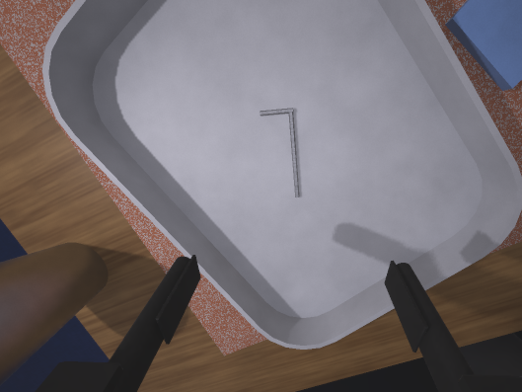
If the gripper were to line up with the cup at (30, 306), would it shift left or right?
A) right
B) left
B
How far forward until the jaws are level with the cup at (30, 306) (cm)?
1.6 cm.
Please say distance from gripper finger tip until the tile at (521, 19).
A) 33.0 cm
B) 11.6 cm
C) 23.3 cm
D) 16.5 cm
C
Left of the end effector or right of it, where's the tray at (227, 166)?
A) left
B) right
A
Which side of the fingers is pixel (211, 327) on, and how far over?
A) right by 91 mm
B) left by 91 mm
B
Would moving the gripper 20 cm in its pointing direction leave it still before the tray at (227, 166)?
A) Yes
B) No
B
